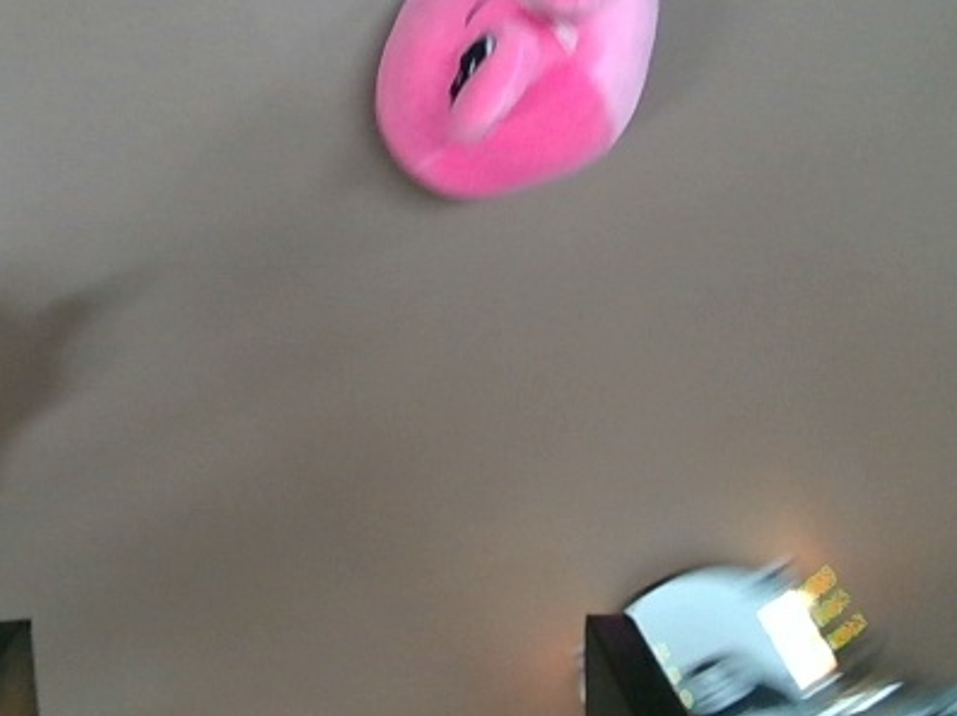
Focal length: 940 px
Operator: side-to-side offset of the pink toy at column 519, row 44 from fingertips
Robot: 8.8 cm to the right
Operator: Quick check: fingertips to the pink toy at column 519, row 44, along the approach axis, how far?
Robot: 32.6 cm
Operator: Relative to the claw's center line in the wrist camera, how far up or down is the pink toy at column 519, row 44?
Robot: 14.7 cm up
